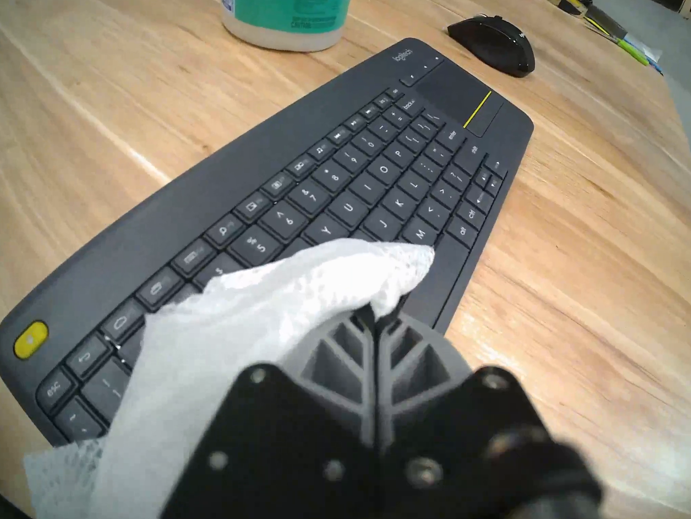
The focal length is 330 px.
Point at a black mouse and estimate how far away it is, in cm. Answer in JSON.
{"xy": [493, 39], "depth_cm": 33.9}
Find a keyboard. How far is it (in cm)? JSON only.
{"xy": [405, 151], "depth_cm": 19.8}
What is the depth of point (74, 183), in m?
0.145
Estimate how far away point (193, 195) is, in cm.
14.0
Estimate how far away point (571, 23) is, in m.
0.646
